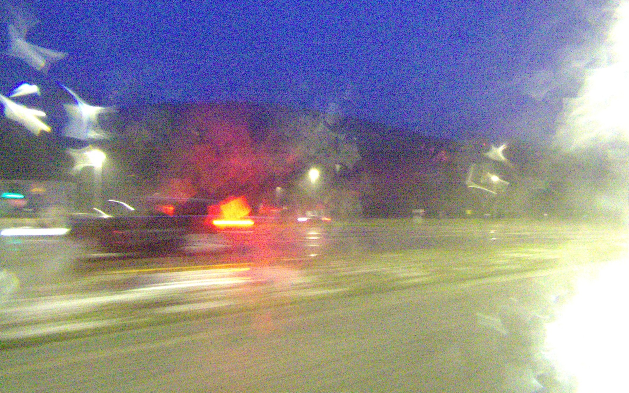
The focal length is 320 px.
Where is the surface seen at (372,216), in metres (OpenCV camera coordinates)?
(4.83, 1.48, 27.96)

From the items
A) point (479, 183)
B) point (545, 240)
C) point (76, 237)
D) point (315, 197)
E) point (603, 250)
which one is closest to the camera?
point (76, 237)

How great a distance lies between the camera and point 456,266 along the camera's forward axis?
6.96m

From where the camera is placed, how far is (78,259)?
272 inches

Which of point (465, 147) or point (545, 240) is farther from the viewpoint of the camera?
point (465, 147)

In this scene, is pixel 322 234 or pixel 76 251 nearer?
pixel 76 251

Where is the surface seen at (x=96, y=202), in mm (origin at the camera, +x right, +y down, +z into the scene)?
(-4893, 71, 7155)

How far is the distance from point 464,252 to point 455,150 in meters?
28.8

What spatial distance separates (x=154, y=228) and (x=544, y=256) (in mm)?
9841

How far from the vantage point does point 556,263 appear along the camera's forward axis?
7.72m

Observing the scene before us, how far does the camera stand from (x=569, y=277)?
6683 millimetres

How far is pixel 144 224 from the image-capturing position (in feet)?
24.7

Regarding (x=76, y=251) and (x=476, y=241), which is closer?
(x=76, y=251)

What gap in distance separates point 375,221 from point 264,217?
24.6ft

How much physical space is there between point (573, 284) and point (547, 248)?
13.3 feet

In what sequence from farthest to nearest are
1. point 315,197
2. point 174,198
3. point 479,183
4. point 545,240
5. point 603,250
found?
point 315,197 → point 479,183 → point 545,240 → point 603,250 → point 174,198

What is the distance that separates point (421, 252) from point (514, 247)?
3897mm

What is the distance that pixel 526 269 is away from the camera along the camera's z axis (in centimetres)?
704

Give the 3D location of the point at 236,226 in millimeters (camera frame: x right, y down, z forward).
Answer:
(-2160, 706, 8666)

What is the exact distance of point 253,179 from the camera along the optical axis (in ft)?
28.7

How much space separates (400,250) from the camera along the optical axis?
8733 millimetres

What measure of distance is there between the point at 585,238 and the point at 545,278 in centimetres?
862

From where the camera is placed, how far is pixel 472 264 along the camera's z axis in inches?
286
